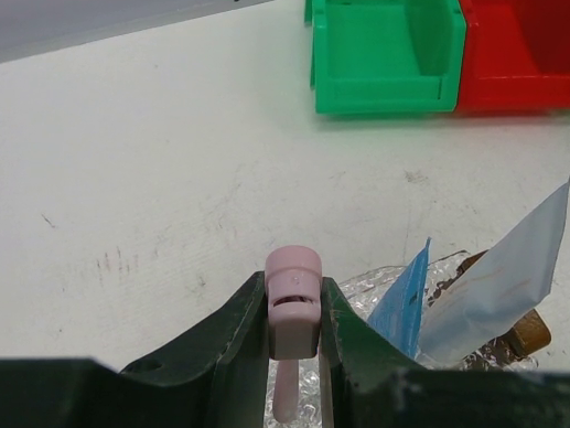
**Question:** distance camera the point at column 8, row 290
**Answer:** Its depth is about 316 mm.

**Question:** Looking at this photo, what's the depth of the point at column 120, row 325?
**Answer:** Around 303 mm.

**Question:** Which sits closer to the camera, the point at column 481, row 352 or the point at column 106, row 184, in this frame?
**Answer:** The point at column 481, row 352 is closer.

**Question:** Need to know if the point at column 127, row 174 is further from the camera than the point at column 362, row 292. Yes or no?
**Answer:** Yes

